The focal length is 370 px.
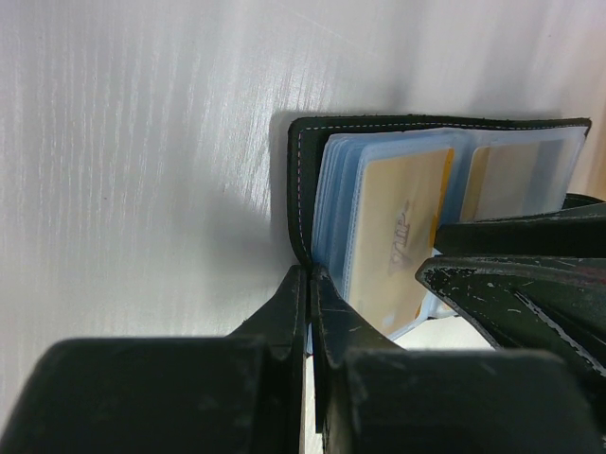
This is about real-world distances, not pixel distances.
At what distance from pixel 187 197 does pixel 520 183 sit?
0.490 ft

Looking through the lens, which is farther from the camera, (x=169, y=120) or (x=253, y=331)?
(x=169, y=120)

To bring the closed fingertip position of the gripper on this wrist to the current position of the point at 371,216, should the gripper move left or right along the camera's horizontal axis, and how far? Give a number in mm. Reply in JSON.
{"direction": "right", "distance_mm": 22}

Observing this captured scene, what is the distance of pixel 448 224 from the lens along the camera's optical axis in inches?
6.32

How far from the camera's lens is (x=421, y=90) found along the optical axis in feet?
0.466

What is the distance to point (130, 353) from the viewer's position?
33mm

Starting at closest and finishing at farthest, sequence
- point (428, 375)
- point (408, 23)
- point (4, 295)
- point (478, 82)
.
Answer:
point (428, 375) < point (4, 295) < point (408, 23) < point (478, 82)

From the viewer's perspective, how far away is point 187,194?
0.392 feet

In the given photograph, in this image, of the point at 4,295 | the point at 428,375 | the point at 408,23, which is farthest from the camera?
the point at 408,23

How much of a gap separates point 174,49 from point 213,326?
9.7 cm

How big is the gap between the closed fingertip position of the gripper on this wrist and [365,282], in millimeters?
22

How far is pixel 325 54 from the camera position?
0.396 feet

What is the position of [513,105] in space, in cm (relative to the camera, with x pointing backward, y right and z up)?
(-16.6, 9.3, 5.5)

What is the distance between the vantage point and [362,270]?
0.468 ft

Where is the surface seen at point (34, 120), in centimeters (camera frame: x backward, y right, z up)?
(-9.5, -7.1, 2.8)

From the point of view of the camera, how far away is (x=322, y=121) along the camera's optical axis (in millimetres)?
124

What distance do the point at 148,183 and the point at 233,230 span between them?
0.107 feet

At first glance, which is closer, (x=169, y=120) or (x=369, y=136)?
(x=169, y=120)

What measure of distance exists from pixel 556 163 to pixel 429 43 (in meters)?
0.096

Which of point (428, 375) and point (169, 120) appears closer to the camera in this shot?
point (428, 375)

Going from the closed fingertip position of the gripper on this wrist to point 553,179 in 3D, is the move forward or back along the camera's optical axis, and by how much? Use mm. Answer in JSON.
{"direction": "forward", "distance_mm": 34}

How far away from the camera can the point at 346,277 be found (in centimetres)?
14.0

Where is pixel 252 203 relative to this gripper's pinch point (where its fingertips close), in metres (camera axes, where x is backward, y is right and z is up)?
(0.019, -0.020, 0.028)

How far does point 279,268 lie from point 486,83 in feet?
0.380

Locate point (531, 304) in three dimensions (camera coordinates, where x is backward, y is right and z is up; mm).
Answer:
(-123, 75, -26)

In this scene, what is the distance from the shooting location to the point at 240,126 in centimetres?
11.8
